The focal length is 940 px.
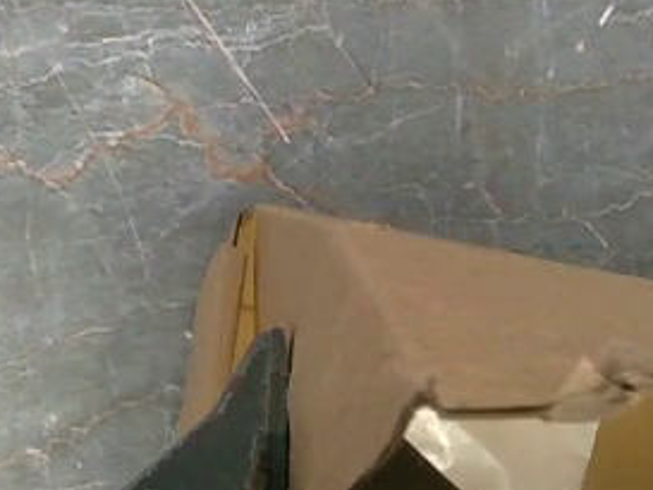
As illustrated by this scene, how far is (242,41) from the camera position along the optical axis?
0.248 m

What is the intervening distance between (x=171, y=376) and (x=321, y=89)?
0.281 ft

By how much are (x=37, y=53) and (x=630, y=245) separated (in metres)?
0.172

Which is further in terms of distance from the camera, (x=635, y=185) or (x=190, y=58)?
(x=635, y=185)

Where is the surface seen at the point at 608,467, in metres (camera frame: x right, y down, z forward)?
(0.070, 0.056, 0.235)

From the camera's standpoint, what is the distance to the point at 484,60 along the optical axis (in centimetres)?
26.4

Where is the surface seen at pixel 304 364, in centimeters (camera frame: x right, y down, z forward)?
(-0.3, 1.6, 12.8)

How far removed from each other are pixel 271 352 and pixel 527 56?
0.161 metres

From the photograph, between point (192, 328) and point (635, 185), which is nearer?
point (192, 328)

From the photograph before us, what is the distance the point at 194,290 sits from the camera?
242 millimetres

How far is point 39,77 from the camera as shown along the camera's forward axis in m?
0.235

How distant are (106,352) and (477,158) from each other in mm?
113

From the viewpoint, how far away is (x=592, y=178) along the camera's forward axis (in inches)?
10.63

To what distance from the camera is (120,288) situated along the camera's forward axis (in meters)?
0.237

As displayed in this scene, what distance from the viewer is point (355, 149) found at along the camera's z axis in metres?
0.254

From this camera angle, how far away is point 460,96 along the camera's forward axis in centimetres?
26.2
